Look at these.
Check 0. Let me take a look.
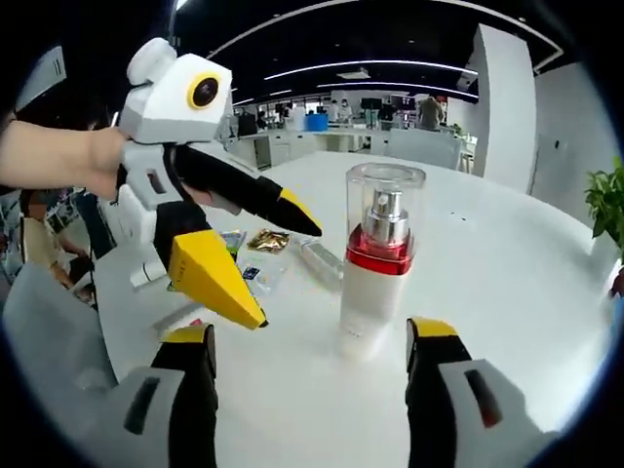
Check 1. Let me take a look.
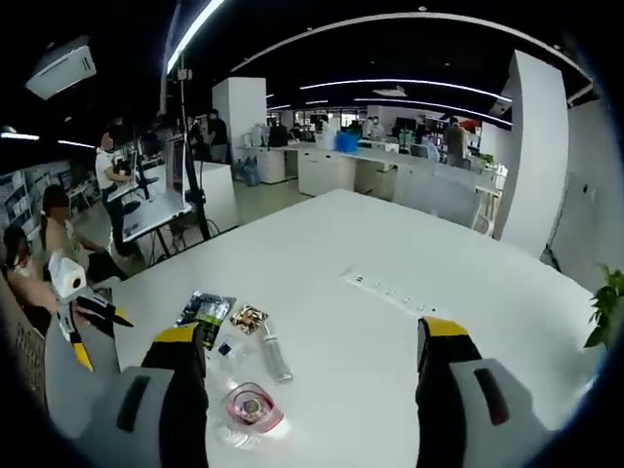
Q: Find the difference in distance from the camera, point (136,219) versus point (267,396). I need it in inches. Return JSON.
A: {"value_in": 11.5}
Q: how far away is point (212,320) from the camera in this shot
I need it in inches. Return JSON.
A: {"value_in": 14.6}
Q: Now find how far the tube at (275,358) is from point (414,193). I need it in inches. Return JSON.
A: {"value_in": 41.2}
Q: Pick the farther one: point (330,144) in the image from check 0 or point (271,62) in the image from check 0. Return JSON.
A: {"value": "point (271,62) in the image from check 0"}
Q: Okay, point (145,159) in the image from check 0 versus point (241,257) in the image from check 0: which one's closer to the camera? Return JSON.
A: {"value": "point (145,159) in the image from check 0"}
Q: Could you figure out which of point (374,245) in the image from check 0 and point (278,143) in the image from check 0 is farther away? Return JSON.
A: {"value": "point (278,143) in the image from check 0"}
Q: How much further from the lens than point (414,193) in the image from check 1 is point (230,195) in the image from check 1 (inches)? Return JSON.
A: {"value_in": 42.2}
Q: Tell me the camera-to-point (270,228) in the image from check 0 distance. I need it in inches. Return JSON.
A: {"value_in": 15.3}
